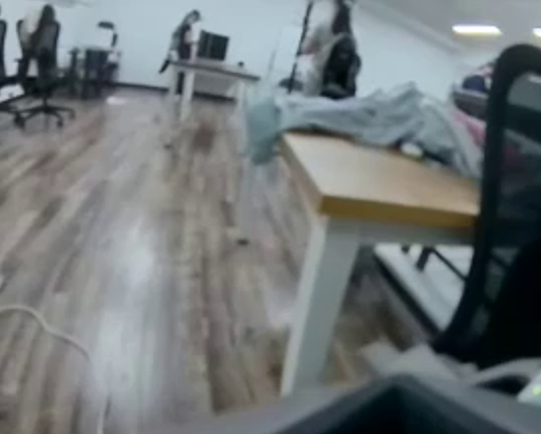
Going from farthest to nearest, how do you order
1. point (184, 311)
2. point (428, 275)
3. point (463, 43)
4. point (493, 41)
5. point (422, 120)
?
point (463, 43), point (493, 41), point (428, 275), point (184, 311), point (422, 120)

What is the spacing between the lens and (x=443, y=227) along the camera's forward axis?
35.7cm

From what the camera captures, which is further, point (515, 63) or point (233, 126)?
point (233, 126)

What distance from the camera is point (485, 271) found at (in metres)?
0.328

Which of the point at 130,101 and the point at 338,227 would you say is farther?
the point at 130,101

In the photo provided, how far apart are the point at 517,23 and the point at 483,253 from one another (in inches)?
215.60

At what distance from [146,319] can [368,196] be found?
105.6 centimetres

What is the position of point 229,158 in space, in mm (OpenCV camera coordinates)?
(-388, -531, 2893)

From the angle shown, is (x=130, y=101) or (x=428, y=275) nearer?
(x=428, y=275)

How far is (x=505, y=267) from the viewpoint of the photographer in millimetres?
319

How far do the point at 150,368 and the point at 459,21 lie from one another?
6093 mm

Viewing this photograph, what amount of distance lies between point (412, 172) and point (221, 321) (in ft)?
3.030

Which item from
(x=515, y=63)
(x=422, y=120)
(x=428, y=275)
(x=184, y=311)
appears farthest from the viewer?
(x=428, y=275)

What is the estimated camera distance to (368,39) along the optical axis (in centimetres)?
459.8

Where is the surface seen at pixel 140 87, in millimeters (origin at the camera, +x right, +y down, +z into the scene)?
(-2347, -2176, 5300)

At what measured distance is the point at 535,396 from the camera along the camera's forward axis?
0.090 metres

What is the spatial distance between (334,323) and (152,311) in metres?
0.932

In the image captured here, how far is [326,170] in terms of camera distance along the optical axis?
39.3cm

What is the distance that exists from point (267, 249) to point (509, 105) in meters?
1.417

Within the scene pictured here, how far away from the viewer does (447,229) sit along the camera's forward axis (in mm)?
358

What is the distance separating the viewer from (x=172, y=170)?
96.37 inches

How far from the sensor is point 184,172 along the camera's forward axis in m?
2.439

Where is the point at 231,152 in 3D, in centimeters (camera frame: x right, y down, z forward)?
(-39.8, -62.9, 309.7)
